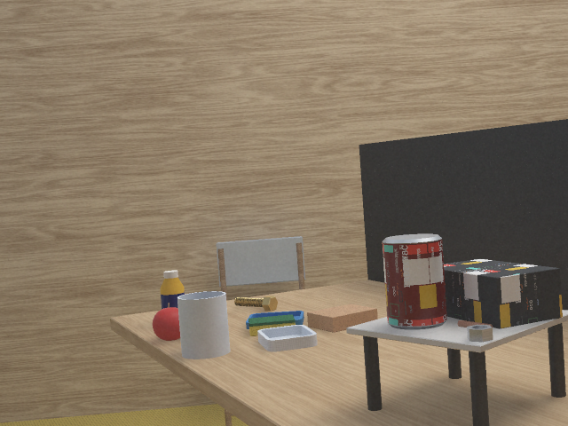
What is the depth value of the surface at <258, 366>? Answer: The photo places the surface at <258, 366> at a depth of 1.25 metres.
quick q: the surface at <325, 326> under 3.1 metres from the cam? Answer yes or no. Answer: yes
how far away is the box at pixel <341, 317> from the mug at pixel <203, 325> Answer: The Euclidean distance from the mug at pixel <203, 325> to the box at pixel <341, 317> measures 0.28 metres.
Check which of the bolt at pixel <256, 303> and the mug at pixel <203, 325> is farther from the camera. Answer: Of the two, the bolt at pixel <256, 303> and the mug at pixel <203, 325>, the farther is the bolt.
which is nearer, the surface at <171, 299> or the tray at pixel <289, 342> Answer: Between the surface at <171, 299> and the tray at pixel <289, 342>, the one closer to the camera is the tray at pixel <289, 342>.
depth from camera for the box at pixel <341, 317> Answer: Relative to the camera, the box at pixel <341, 317> sits at a depth of 1.47 metres.
I'd like the distance from the camera to the surface at <209, 340>. Answer: Looking through the camera, the surface at <209, 340> is about 1.33 metres away.
